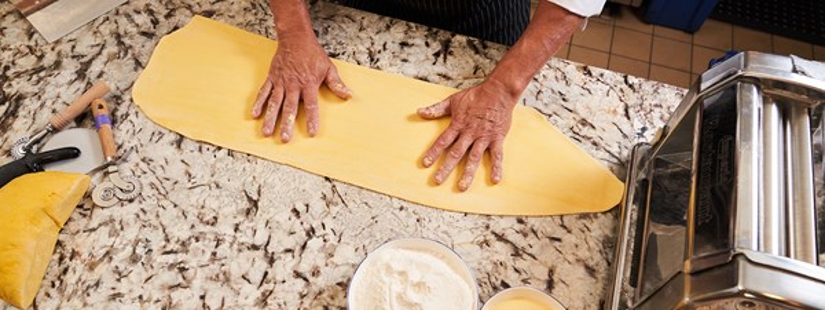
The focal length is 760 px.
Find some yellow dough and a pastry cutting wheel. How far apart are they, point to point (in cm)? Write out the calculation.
Yellow dough: at (359, 128), depth ≈ 124.6 cm
Pastry cutting wheel: at (59, 120), depth ≈ 121.6 cm
Offset across the image ≈ 48.0 cm
Depth offset = 124.6 − 121.6 = 3.0 cm
Distance = √(offset across the image² + depth offset²) = √(48.0² + 3.0²) = 48.1 cm
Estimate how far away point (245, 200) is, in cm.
116.1
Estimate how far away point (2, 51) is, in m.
1.332
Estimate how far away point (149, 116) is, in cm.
124.9
